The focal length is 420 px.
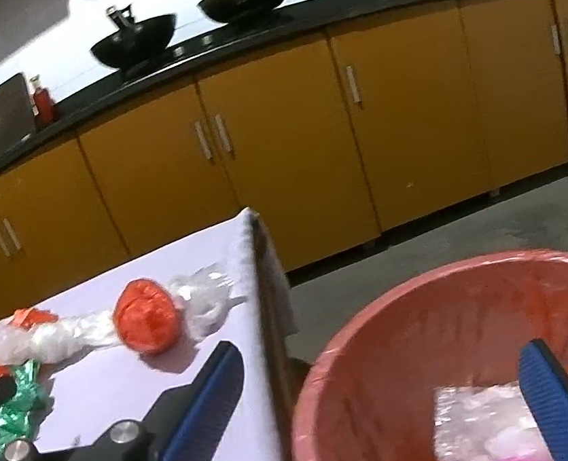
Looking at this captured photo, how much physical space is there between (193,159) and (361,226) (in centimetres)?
54.3

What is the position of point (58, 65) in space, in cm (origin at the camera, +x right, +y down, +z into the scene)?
(-98.1, -66.8, 146.9)

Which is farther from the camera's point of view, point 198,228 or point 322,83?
point 198,228

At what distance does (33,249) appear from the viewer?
117.0 centimetres

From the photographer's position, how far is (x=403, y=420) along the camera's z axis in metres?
0.319

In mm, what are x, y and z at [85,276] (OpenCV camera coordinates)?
(-642, 139, 1225)

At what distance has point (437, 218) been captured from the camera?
135.5 centimetres

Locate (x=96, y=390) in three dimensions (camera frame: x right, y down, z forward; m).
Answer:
(-0.186, 0.145, 0.350)

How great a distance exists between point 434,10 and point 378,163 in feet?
1.619

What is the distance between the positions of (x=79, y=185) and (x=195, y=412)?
1208 millimetres

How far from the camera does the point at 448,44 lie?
1.069 m

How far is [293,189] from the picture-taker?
120.4 cm

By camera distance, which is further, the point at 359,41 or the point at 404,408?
the point at 359,41

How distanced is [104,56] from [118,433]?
137.8cm

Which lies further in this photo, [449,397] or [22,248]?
[22,248]

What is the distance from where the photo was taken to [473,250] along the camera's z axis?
114.7 cm

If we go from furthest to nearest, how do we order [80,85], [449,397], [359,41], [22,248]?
[80,85] → [22,248] → [359,41] → [449,397]

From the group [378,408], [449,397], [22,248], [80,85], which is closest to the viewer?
[378,408]

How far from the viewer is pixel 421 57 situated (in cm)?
108.2

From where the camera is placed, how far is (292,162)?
3.848ft

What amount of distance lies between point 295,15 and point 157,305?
58.37 inches

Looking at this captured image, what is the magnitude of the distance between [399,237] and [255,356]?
1.129 meters

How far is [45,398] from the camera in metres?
0.365
